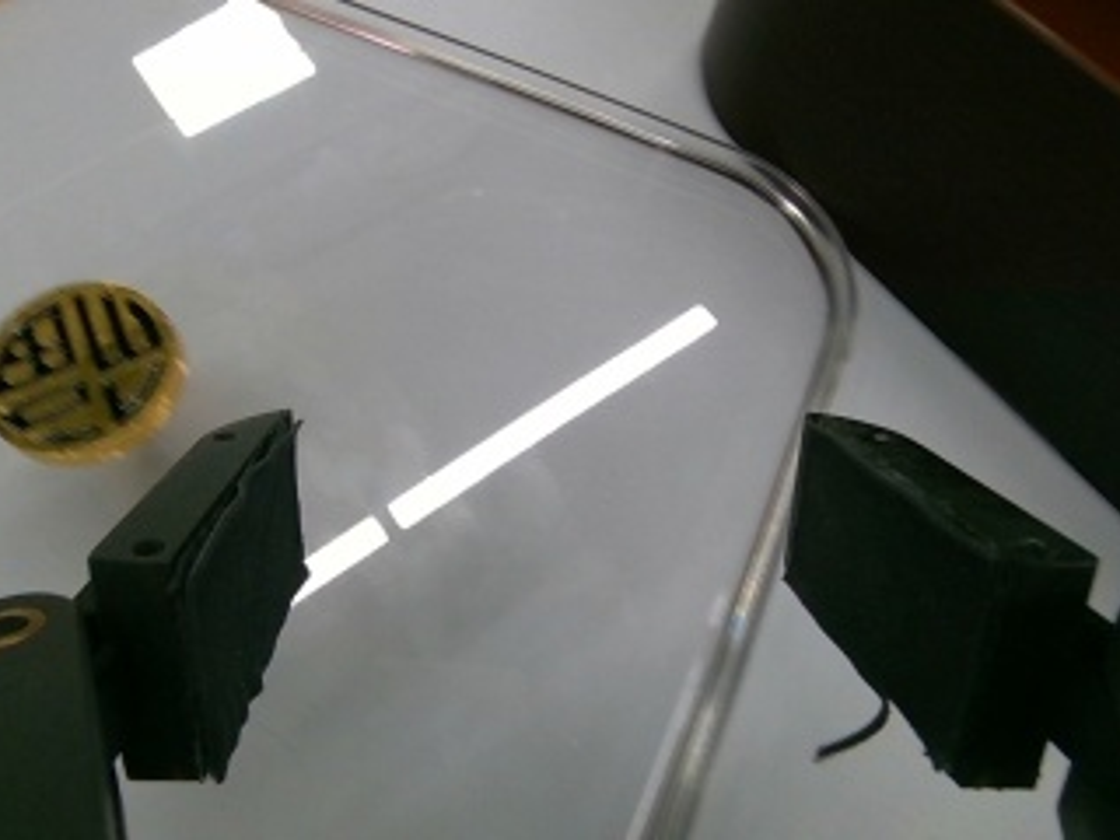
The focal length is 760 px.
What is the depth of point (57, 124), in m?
0.195
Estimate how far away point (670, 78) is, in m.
0.203
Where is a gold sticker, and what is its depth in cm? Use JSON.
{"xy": [78, 372], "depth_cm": 13.1}
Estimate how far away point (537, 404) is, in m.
0.165
